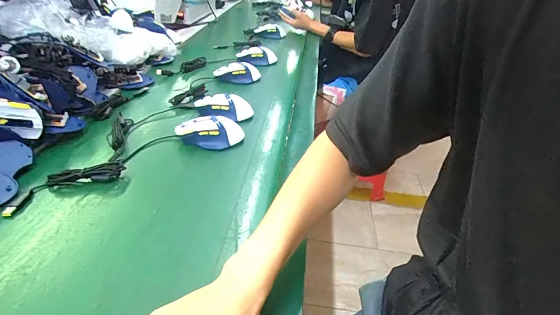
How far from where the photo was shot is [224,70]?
839 millimetres

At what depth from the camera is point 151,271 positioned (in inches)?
14.72

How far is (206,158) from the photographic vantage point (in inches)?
22.24

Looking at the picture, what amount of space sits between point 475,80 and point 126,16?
842mm

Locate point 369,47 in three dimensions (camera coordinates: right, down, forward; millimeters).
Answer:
(328, -402, 1185)

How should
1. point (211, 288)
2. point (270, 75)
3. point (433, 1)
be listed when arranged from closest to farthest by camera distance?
point (433, 1) < point (211, 288) < point (270, 75)

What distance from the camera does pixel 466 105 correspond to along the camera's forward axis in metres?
0.263

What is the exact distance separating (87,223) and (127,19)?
0.612m

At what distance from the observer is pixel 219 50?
103.2 centimetres

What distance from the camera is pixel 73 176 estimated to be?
0.467 metres

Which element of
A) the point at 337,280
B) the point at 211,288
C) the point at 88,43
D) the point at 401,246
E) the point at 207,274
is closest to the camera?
the point at 211,288

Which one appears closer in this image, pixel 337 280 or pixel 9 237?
pixel 9 237

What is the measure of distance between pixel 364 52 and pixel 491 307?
42.08 inches

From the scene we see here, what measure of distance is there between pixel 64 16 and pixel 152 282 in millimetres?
628

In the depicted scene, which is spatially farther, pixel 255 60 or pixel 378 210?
pixel 378 210

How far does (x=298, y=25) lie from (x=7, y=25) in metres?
0.924

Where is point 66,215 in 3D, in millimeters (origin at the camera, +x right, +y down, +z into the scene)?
(-279, 76, 424)

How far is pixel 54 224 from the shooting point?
41.0 centimetres

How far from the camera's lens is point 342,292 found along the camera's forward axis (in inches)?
46.36

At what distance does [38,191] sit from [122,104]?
271 millimetres

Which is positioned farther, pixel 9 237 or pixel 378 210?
pixel 378 210

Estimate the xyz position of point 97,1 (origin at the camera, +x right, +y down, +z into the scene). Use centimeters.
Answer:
(-46.1, -39.2, 81.5)

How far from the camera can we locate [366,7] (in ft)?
3.522
